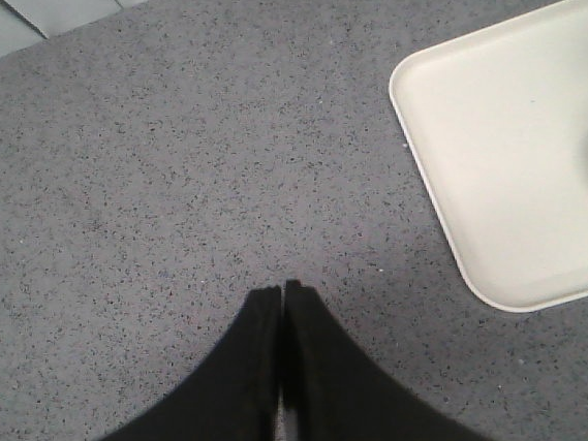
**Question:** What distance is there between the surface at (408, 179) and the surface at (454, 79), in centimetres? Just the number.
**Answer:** 9.4

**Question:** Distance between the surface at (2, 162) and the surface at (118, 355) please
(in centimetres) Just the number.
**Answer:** 23.9

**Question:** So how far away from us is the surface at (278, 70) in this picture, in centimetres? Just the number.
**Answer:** 45.9

